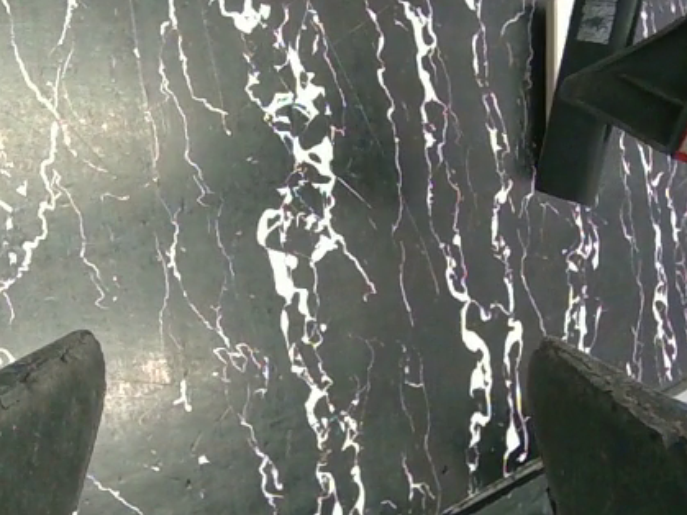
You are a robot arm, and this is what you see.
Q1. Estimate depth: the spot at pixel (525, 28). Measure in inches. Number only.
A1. 20.4

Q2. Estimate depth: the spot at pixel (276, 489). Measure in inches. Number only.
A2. 15.0

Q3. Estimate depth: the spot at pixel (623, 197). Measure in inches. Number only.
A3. 24.0

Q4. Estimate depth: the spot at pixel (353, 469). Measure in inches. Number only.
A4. 16.4

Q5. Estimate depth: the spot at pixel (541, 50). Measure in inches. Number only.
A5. 20.9

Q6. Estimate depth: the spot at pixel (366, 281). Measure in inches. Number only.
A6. 16.6

